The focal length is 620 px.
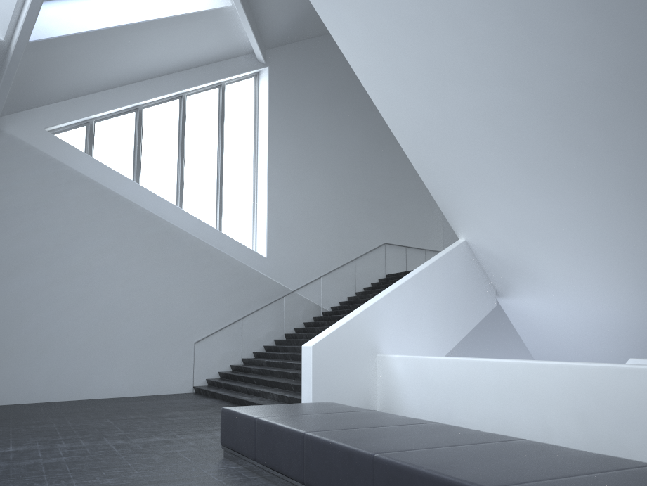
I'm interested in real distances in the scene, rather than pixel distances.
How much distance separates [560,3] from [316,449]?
5905mm

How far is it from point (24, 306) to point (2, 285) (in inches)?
24.6

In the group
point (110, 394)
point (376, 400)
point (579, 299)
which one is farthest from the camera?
point (110, 394)

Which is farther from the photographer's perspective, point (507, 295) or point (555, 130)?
point (507, 295)

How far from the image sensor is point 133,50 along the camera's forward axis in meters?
14.7

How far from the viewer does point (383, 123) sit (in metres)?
22.4

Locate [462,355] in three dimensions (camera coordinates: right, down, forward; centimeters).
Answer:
(504, 408, 2261)

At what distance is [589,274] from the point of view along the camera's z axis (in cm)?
1209

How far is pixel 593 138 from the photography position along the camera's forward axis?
8.97 meters

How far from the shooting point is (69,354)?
13970 millimetres

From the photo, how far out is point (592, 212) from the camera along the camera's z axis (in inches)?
409

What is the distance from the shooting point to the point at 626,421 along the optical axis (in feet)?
22.5

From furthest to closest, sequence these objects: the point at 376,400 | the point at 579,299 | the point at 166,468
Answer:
the point at 579,299 → the point at 376,400 → the point at 166,468

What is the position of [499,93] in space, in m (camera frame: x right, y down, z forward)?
(2.71, -2.30, 9.66)

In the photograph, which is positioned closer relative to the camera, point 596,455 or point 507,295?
point 596,455

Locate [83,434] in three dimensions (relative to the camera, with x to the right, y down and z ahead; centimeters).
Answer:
(-348, 278, 899)

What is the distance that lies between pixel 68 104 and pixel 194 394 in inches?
300

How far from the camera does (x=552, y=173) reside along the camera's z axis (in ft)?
33.9

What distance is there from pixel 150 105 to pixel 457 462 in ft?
48.2

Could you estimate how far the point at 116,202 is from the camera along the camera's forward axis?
15.1m

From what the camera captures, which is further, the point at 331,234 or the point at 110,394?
the point at 331,234

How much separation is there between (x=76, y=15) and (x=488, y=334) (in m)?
15.8

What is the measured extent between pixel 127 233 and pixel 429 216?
40.0ft
